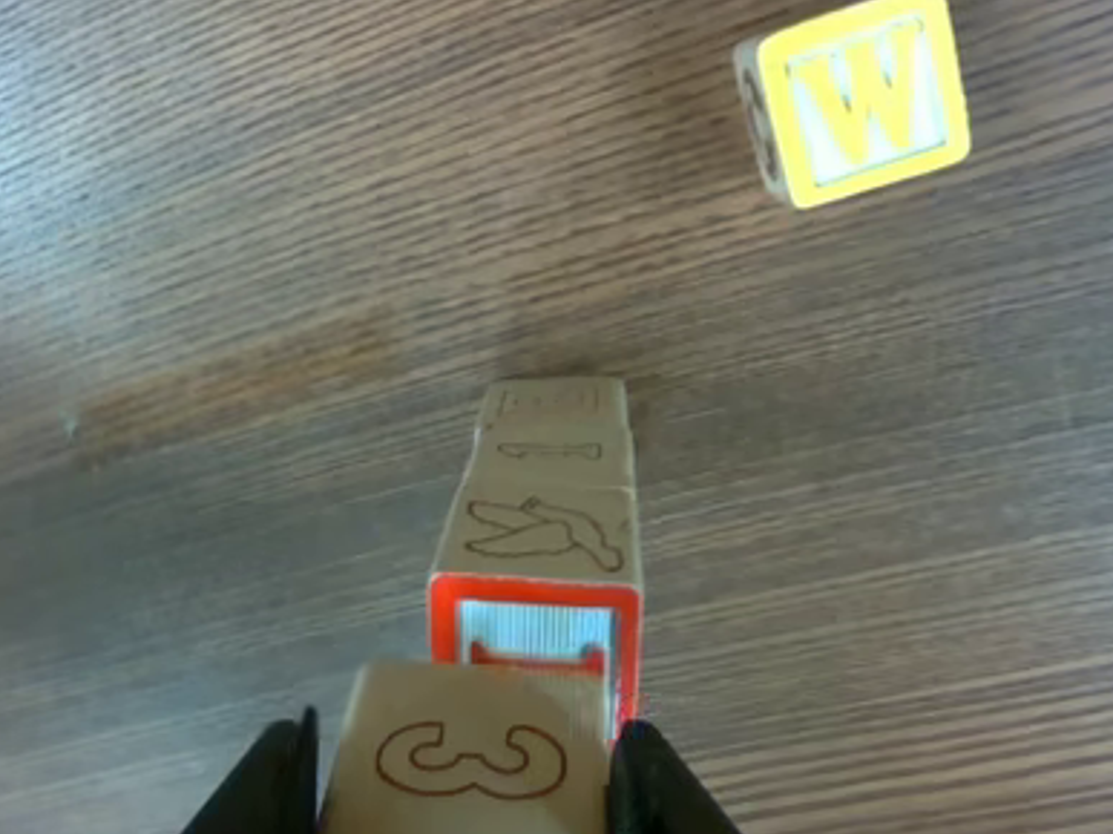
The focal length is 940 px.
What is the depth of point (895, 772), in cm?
23.7
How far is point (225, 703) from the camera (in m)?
0.258
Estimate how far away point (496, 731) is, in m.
0.100
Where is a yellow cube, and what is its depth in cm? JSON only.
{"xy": [852, 79], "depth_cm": 15.5}
